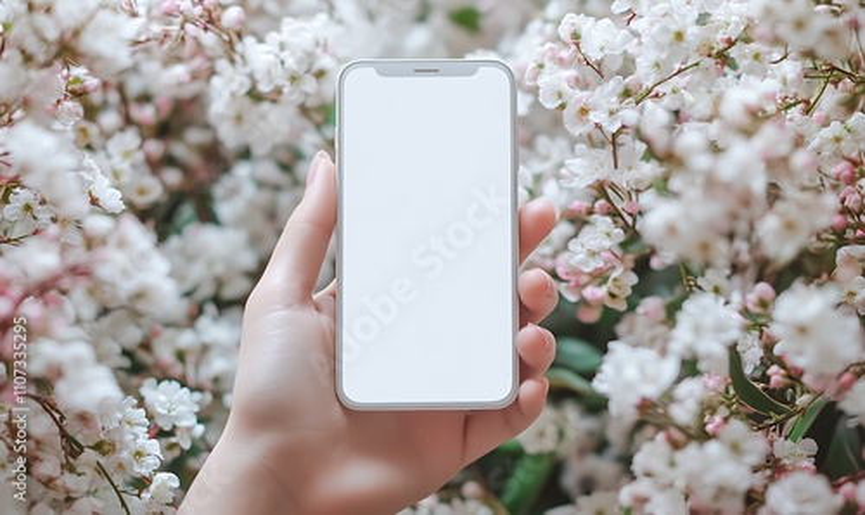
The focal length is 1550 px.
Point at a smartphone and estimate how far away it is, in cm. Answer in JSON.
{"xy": [426, 234], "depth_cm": 67.4}
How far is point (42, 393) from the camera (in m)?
0.610
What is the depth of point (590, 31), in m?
0.625
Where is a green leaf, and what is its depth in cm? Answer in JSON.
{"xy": [753, 389], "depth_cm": 59.3}
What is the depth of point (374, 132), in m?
0.675
